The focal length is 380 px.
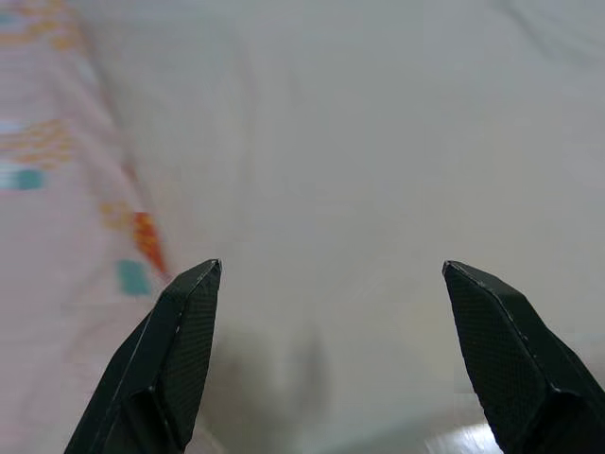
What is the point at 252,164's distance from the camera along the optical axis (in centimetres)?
40.7

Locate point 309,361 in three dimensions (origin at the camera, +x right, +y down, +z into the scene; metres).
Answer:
(0.006, 0.111, 0.302)

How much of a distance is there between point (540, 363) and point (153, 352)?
7.2 cm

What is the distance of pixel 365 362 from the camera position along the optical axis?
29.3cm

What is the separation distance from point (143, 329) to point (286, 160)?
335 millimetres

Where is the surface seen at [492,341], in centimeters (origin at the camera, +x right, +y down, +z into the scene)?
(4.2, 2.6, 8.4)

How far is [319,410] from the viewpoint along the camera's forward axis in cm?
28.7

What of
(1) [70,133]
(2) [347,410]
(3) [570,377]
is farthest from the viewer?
(1) [70,133]

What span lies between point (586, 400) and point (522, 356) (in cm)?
1.1

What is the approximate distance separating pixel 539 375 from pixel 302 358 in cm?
25.3

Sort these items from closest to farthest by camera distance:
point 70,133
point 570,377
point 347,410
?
point 570,377, point 347,410, point 70,133

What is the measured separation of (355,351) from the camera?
0.978 feet

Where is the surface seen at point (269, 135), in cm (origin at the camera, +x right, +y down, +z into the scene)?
(-3.5, -9.5, 42.3)

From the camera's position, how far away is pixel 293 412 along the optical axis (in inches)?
11.37

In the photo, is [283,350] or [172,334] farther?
[283,350]

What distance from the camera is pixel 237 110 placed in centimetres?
45.0

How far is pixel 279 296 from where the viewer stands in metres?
0.329

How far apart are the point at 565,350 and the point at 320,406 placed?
24.8 centimetres

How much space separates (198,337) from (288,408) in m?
0.234

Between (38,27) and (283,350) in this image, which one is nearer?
(283,350)

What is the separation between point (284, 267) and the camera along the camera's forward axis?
1.122 ft

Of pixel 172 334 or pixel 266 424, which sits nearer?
pixel 172 334

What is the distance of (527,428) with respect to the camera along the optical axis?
0.072m
